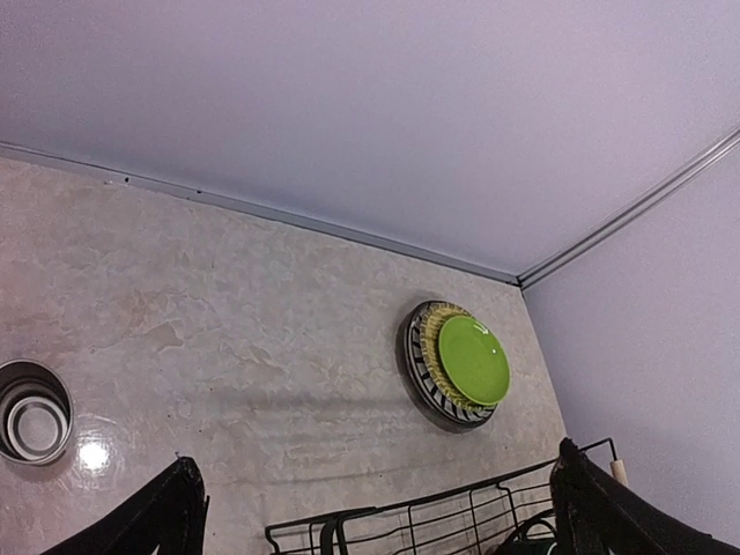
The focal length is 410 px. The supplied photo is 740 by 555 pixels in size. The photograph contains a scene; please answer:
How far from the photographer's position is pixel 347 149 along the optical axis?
52.6 centimetres

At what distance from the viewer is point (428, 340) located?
57.5cm

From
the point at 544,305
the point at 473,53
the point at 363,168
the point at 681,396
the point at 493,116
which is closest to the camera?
the point at 473,53

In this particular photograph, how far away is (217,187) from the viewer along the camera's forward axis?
0.535m

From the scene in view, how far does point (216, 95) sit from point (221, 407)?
338 mm

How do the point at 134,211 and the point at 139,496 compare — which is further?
the point at 134,211

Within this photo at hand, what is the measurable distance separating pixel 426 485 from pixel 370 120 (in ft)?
1.561

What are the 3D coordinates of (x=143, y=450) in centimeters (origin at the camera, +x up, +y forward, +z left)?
(-15.9, 31.5, 21.0)

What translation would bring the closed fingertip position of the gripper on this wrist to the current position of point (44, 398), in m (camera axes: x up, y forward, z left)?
(-0.057, 0.179, 0.294)

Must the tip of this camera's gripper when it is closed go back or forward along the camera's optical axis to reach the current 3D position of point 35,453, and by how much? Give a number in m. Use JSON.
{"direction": "forward", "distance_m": 0.151}

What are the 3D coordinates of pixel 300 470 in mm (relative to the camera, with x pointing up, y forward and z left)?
(-206, 402, 76)

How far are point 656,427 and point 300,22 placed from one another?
0.933 metres

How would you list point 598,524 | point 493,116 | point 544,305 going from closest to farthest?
1. point 598,524
2. point 493,116
3. point 544,305

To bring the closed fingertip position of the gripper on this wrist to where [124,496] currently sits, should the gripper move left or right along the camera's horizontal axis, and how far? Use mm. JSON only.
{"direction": "left", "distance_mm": 221}

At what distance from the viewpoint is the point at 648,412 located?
2.278 feet

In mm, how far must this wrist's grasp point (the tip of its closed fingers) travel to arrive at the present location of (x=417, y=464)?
455

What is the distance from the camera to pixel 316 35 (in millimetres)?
366

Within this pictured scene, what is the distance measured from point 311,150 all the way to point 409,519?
0.489 meters

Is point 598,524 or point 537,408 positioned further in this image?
point 537,408

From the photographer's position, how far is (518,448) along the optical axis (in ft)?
2.110

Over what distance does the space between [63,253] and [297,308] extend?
29.3 cm

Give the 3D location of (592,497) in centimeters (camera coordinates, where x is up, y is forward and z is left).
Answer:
(-4.7, 7.0, -4.8)

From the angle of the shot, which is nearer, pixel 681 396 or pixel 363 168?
pixel 363 168

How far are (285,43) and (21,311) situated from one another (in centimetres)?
37.9

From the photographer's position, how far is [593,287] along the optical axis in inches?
33.79

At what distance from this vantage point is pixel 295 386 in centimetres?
45.3

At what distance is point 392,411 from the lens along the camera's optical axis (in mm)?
522
